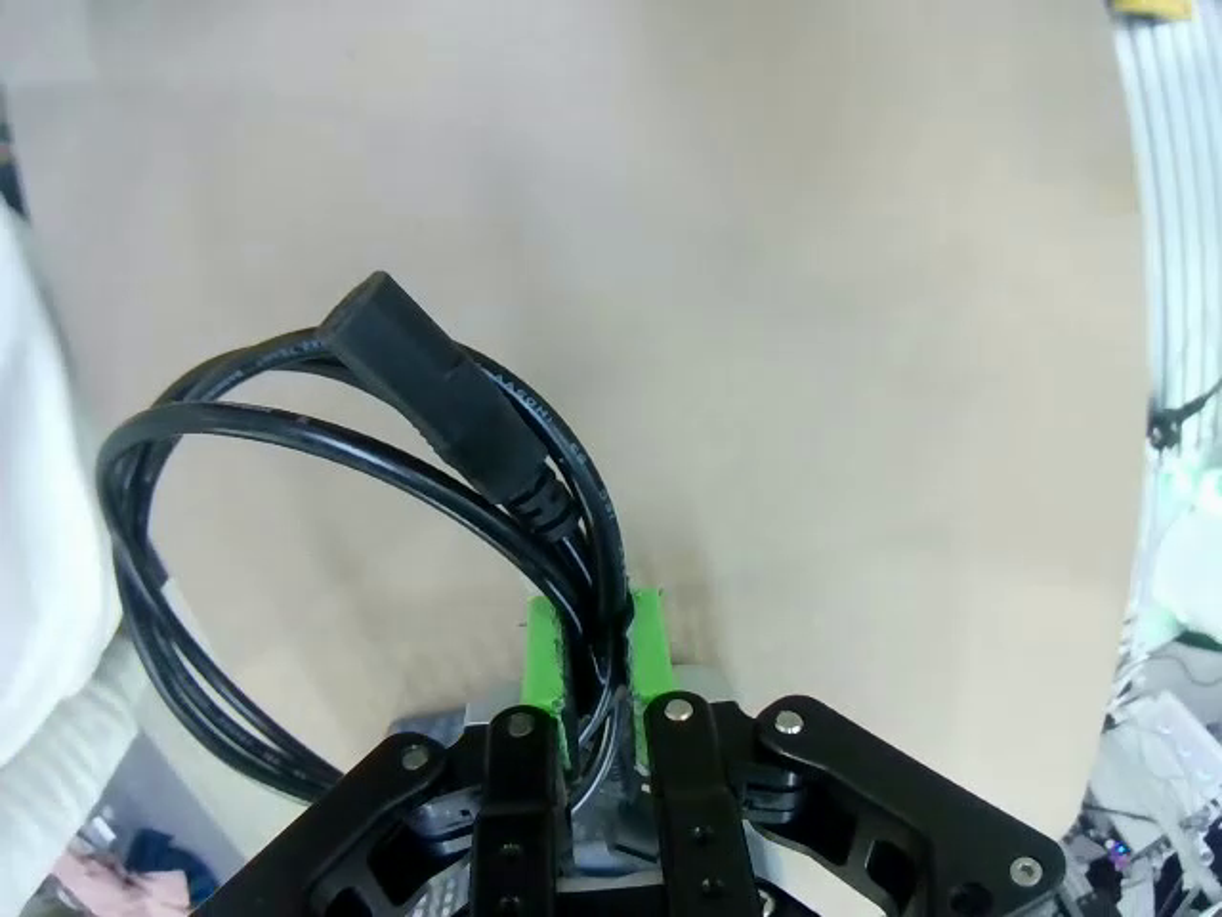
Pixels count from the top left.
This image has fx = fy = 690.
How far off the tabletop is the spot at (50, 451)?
~2.6 cm.
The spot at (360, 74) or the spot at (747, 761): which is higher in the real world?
The spot at (747, 761).
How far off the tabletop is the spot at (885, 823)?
~25.4 cm.
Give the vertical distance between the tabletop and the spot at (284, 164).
~0.0 cm.
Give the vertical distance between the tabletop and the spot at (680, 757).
~23.8 cm.
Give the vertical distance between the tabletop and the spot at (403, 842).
~24.5 cm.
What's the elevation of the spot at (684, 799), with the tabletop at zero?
~24.8 cm.
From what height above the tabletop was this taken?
~31.0 cm.
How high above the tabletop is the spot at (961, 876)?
~26.8 cm.
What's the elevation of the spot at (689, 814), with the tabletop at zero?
~25.1 cm.
